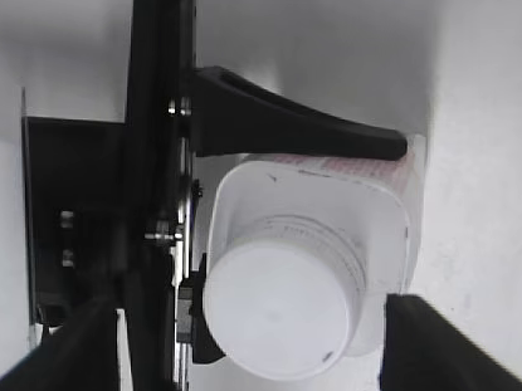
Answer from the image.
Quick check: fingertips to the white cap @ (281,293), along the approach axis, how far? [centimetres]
3.0 cm.
